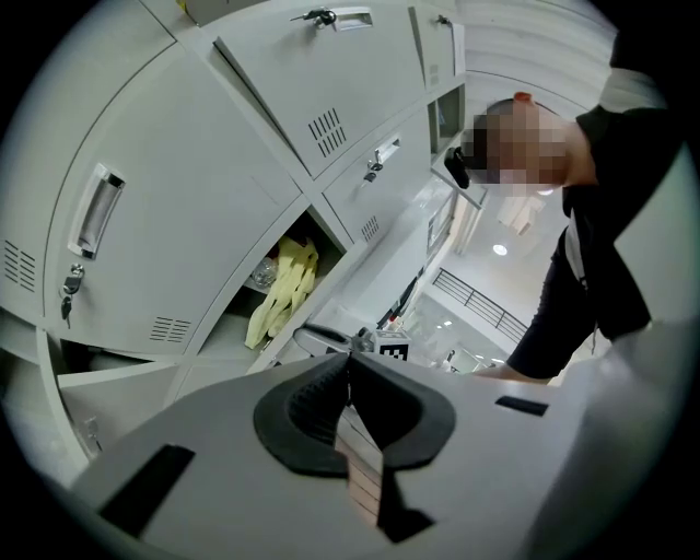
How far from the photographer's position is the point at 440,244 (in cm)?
534.3

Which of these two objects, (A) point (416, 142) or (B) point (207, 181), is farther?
(A) point (416, 142)

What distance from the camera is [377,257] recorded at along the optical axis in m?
0.58

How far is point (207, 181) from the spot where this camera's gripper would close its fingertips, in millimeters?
262

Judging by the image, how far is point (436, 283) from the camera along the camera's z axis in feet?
20.46

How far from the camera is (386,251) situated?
0.59 metres

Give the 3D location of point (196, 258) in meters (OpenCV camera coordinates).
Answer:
(-0.228, -0.028, 0.193)

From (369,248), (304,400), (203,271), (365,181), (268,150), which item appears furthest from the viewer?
(369,248)

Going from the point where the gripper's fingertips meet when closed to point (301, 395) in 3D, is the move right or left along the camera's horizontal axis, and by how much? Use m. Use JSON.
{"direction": "left", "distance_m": 0.030}

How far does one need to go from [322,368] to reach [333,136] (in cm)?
34.0

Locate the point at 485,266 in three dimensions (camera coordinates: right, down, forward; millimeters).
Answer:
(5356, -435, 5448)

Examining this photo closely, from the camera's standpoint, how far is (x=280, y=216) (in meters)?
0.27

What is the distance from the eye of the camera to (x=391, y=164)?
0.39m

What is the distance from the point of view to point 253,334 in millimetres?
417

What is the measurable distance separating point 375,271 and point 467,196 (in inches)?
19.29

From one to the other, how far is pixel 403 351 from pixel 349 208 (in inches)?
12.88

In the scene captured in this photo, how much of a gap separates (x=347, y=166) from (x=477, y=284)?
723.7cm

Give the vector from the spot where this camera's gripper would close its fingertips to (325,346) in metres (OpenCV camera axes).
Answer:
(-0.046, 0.055, 0.135)

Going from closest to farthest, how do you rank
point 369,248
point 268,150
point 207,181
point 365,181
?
point 207,181 < point 268,150 < point 365,181 < point 369,248

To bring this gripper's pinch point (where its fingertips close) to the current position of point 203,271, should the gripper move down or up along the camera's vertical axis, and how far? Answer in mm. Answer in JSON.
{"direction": "up", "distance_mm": 62}

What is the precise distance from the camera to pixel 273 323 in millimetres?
483

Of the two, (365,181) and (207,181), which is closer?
(207,181)

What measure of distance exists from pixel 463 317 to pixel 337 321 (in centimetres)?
695.3

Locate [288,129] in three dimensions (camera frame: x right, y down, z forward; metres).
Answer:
(-0.090, -0.216, 0.185)

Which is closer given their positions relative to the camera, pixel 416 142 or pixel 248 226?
pixel 248 226

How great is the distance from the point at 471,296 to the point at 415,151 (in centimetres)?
707.1

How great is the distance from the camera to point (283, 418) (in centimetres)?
4.6
